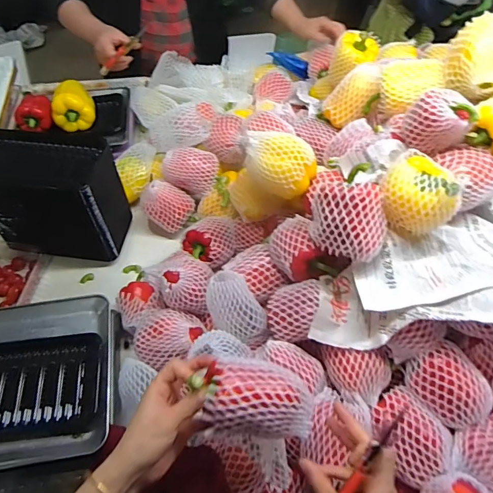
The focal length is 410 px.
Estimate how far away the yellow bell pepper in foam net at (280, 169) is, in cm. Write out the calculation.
Opposite edges: (244, 164), (317, 164)
Real size ≈ 12.2 cm
Size in the image = 317 - 244 = 73 px
Distance = focal length × real size / size in the image = 410 × 12.2 / 73 = 68.5 cm
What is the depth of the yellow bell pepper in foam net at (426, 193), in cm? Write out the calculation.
Opposite edges: (414, 149), (414, 237)
Real size ≈ 12.4 cm
Size in the image = 237 - 149 = 88 px
Distance = focal length × real size / size in the image = 410 × 12.4 / 88 = 57.8 cm
